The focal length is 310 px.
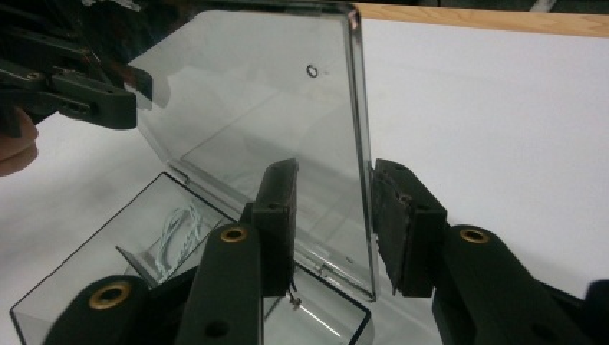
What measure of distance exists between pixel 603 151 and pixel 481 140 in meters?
0.071

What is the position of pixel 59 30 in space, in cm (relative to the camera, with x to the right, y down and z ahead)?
(-16.1, -9.3, 20.4)

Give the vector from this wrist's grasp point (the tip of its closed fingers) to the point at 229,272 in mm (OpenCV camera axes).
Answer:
(-23, 13, -53)

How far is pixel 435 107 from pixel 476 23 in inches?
6.65

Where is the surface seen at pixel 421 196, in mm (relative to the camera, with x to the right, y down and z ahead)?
(29, 6, 78)

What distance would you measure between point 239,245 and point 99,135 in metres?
0.407

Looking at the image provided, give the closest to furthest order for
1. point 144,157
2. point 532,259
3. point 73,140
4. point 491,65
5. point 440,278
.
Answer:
1. point 440,278
2. point 532,259
3. point 491,65
4. point 144,157
5. point 73,140

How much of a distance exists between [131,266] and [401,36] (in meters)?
0.357

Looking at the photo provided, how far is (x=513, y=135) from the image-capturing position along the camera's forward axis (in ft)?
0.762

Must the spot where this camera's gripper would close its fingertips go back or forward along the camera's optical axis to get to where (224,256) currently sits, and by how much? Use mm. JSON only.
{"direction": "back", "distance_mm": 49}

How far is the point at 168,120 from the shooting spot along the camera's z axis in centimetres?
19.4

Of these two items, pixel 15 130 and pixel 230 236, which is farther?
pixel 15 130

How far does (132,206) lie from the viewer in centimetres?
22.6

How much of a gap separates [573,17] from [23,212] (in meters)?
0.615

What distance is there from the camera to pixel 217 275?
2.33 inches

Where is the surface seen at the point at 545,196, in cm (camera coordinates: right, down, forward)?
(15.3, 1.5, 19.7)

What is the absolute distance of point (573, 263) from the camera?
169mm

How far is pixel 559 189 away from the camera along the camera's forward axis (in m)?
0.198

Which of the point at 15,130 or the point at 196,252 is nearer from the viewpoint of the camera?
the point at 15,130

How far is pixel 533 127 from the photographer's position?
233 mm

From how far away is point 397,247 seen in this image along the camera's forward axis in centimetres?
8.1

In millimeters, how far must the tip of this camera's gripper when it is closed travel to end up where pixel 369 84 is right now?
232

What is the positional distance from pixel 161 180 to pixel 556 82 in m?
0.325

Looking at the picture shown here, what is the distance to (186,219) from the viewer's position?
0.261 m

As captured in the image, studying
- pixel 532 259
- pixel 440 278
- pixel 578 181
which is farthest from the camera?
pixel 578 181

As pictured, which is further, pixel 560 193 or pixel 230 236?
pixel 560 193

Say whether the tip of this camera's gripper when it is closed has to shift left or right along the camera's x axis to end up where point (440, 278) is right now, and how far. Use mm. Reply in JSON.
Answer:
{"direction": "right", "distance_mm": 22}
